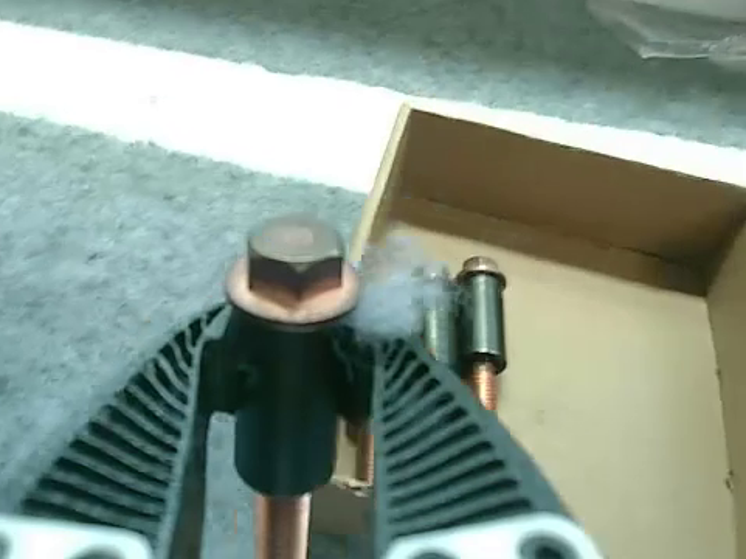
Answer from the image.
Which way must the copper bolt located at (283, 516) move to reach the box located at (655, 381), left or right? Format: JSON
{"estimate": "right"}
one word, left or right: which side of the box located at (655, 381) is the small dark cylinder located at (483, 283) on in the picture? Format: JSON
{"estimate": "left"}
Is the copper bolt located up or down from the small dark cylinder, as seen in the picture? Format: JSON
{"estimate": "down"}
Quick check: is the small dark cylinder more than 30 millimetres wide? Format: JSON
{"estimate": false}
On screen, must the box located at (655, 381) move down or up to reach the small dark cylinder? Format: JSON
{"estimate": "up"}
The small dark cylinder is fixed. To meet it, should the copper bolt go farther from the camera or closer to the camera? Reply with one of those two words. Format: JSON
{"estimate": "farther"}
